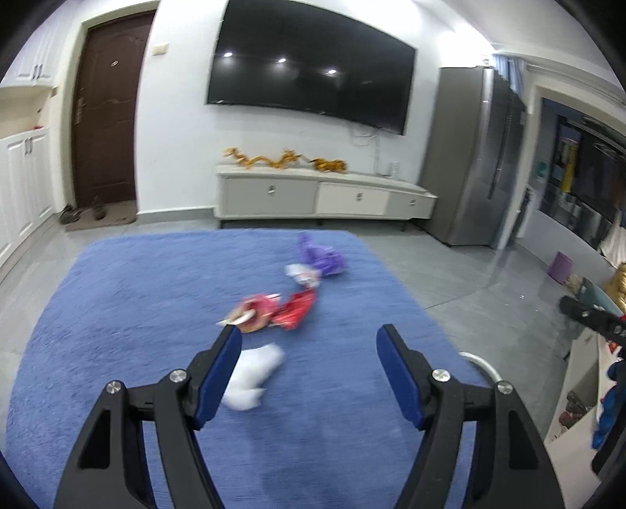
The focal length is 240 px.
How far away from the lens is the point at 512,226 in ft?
7.055

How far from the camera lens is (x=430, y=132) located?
6.078 ft

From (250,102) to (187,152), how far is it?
521 mm

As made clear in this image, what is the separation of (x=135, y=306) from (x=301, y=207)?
4.487 feet

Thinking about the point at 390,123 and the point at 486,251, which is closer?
the point at 390,123

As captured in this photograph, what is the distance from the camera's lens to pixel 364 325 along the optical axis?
0.292 meters

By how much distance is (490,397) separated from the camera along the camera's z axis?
0.199ft

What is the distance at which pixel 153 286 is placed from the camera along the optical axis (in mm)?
288

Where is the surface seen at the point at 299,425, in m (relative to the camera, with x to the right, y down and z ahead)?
(-0.009, 0.140, 0.175)

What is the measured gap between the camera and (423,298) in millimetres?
1190

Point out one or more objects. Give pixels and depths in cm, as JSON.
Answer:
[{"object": "crumpled white tissue", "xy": [253, 375], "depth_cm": 18.9}, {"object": "red snack wrapper", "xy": [293, 306], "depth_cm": 27.2}, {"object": "purple wrapper", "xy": [324, 257], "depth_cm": 35.1}, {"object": "pink wrapper", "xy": [253, 311], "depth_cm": 24.7}, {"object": "blue cloth-covered table", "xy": [136, 313], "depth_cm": 24.0}, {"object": "TV cabinet", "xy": [313, 196], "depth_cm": 153.0}]

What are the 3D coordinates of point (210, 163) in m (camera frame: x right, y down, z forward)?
(-0.665, -0.670, 1.410)

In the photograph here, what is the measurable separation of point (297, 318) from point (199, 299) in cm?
13.3

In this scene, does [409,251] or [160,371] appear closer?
[160,371]

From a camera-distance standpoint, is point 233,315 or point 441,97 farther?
point 441,97

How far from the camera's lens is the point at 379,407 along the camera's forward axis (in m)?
0.197

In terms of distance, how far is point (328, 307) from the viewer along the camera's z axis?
312 millimetres

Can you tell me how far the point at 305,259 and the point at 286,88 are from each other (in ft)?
4.707
